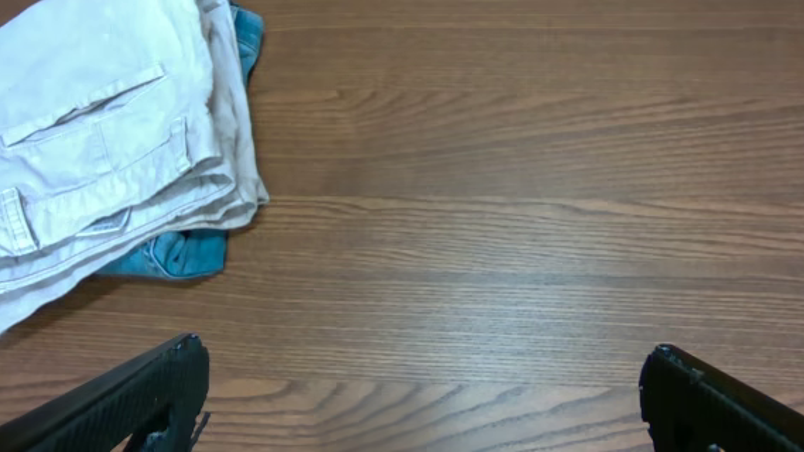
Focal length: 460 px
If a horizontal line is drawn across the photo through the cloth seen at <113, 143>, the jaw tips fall below it.
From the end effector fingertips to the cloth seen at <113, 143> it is 0.381 meters.
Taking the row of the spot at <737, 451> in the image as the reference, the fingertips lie above it.
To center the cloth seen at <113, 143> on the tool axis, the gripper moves 0.254 meters left and 0.049 meters down.
